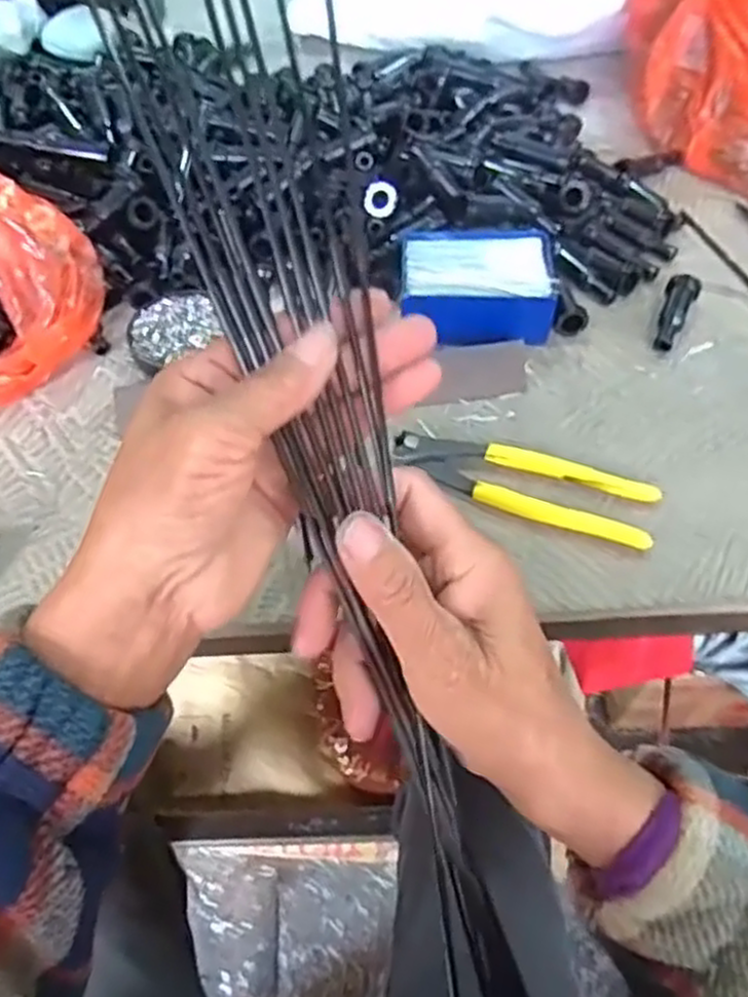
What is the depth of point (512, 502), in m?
0.468
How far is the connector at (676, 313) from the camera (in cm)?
55.8
